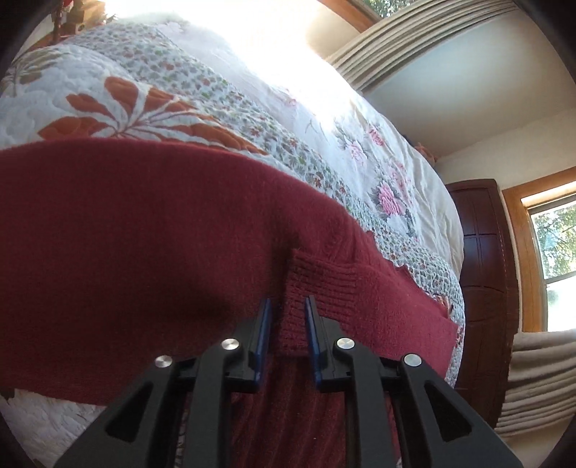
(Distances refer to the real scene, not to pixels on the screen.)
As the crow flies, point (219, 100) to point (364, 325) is 29.2 centimetres.
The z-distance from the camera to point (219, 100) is 22.0 centimetres.
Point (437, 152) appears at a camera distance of 155.1 centimetres.
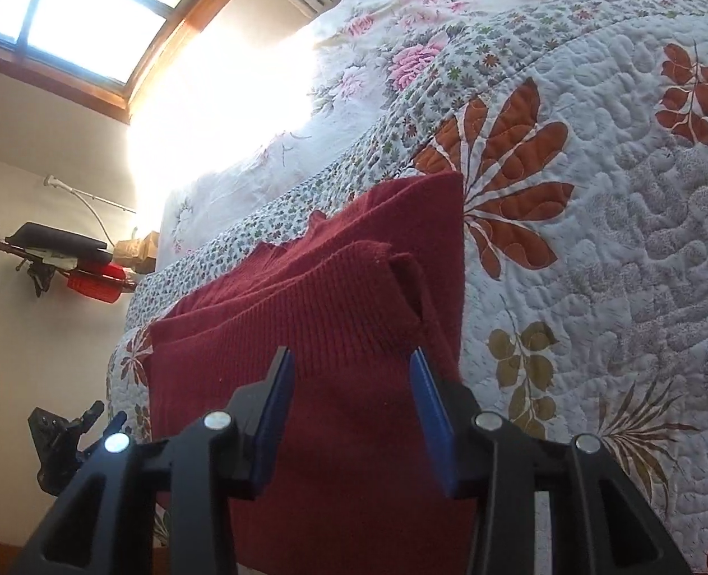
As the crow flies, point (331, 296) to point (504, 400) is 13.4 centimetres.
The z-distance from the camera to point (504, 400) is 20.5 centimetres.
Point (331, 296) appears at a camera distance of 21.3 centimetres.
